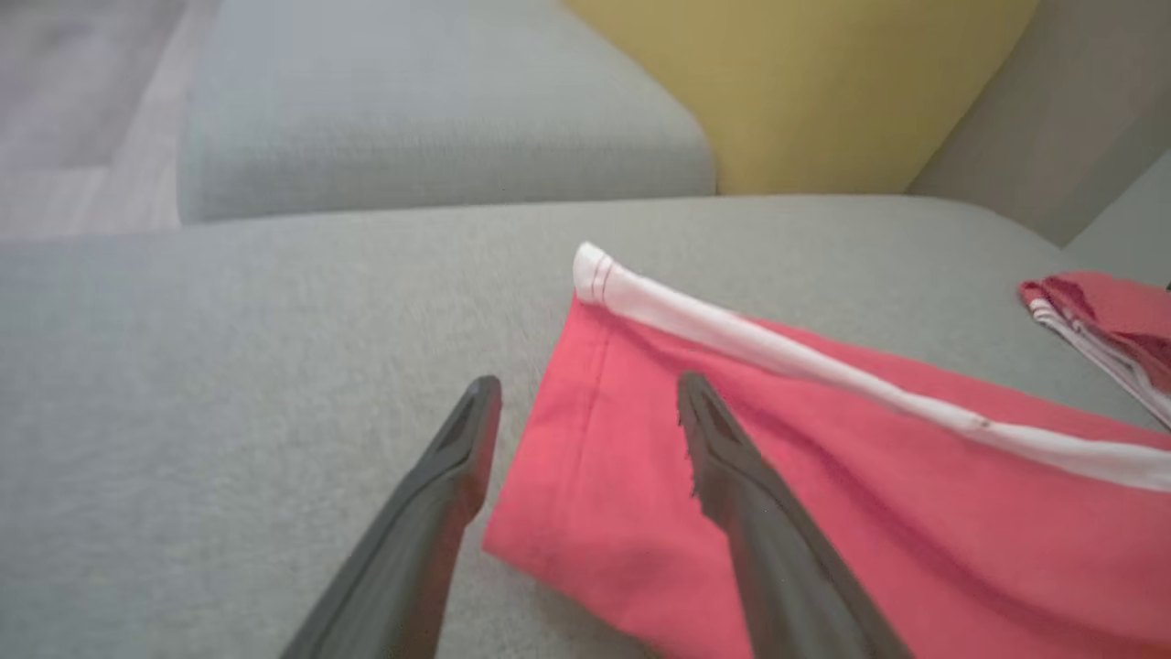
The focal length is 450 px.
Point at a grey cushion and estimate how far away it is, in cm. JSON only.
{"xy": [380, 103], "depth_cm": 38.7}
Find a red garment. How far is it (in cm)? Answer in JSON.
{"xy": [1006, 552], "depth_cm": 14.5}
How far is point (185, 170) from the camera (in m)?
0.356
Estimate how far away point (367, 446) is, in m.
0.149
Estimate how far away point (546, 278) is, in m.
0.229
